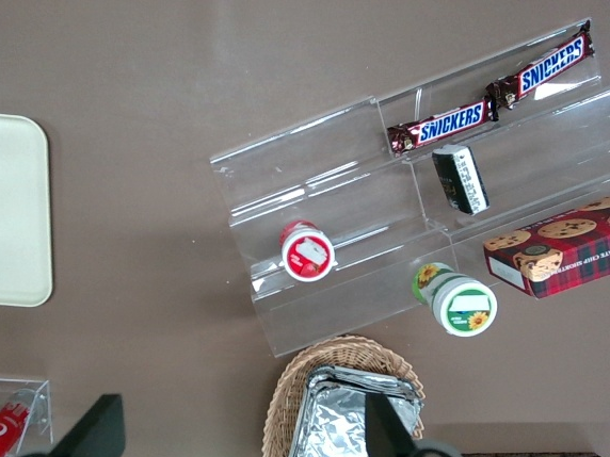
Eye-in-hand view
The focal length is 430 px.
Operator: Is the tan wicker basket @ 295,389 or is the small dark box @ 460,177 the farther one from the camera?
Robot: The tan wicker basket.
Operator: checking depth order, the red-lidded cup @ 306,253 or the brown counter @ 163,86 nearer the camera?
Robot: The red-lidded cup.
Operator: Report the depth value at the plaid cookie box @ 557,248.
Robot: Around 388 millimeters.
